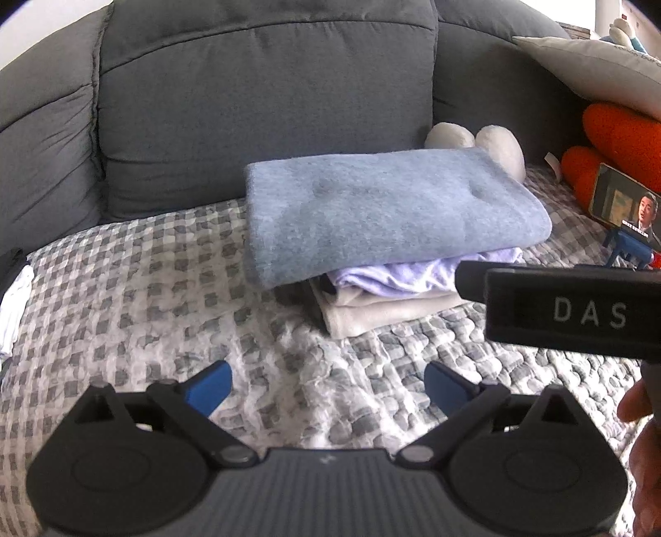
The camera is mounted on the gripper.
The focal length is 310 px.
what is distance of the blue-grey towel at pixel (384, 211) to the camera
Round it. Don't use digits.
Answer:
Eight inches
Taking 7 inches as the threshold, is the spot at pixel (199, 111) beyond it from the camera?
Answer:
Yes
Pick the nearer of the spot at pixel (280, 486) and the spot at pixel (186, 174).
Answer:
The spot at pixel (280, 486)
Tell me which of the grey checked sofa cover at pixel (145, 289) and the spot at pixel (457, 73) sits nearer to the lens.
Answer:
The grey checked sofa cover at pixel (145, 289)
Where in the image can you see the lilac garment?
Answer:
(405, 277)
